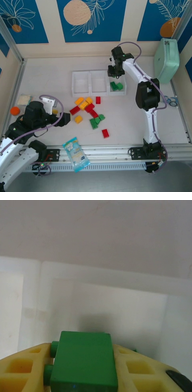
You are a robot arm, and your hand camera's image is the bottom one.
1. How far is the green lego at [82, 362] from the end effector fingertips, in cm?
2.0
